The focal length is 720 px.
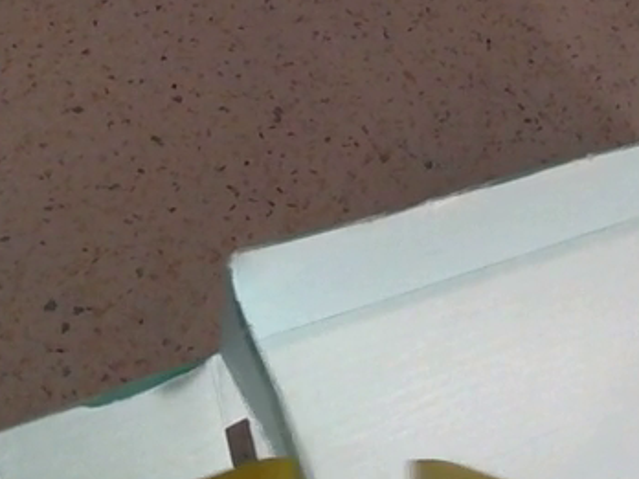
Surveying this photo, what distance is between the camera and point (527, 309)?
6.10 inches

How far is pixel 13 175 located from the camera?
9.87 inches

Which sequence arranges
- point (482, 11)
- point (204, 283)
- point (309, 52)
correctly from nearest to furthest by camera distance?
point (204, 283) < point (309, 52) < point (482, 11)

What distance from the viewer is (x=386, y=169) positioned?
272 mm

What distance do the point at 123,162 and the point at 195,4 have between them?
0.083 m

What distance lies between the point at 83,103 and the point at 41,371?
0.103 meters

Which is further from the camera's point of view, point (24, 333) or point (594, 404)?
point (24, 333)

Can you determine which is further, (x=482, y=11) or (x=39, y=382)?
(x=482, y=11)

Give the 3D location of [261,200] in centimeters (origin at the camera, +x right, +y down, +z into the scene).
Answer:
(-2.1, -1.4, 25.8)

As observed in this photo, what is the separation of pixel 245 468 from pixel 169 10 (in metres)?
0.248

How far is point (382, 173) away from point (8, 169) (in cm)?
13.4

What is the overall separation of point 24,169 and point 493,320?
17.7 cm

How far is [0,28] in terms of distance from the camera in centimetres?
28.0

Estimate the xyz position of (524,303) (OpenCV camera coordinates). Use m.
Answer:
(0.044, 0.014, 0.153)

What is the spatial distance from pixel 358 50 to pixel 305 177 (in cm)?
6.8

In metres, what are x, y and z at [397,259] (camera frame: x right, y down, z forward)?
(0.013, 0.003, 0.119)

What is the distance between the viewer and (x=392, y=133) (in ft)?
0.919

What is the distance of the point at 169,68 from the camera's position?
28.1 centimetres

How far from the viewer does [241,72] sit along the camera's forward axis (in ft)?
0.935

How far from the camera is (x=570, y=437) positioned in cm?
18.4

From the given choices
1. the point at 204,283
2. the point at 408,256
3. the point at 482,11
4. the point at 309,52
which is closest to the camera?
the point at 408,256

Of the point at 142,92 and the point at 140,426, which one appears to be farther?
the point at 142,92

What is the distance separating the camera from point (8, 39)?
278 millimetres
